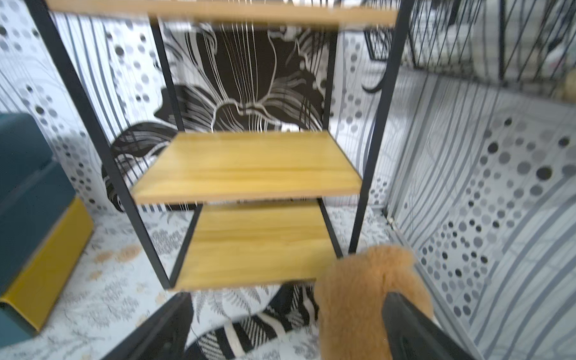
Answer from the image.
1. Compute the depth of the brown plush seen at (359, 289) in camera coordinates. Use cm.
About 22.5 centimeters
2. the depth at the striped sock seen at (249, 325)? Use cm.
About 28.5 centimeters
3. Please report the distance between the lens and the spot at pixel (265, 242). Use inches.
About 16.5 inches
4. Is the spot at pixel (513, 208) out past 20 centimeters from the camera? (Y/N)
Y
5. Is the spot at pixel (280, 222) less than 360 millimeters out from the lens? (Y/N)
N
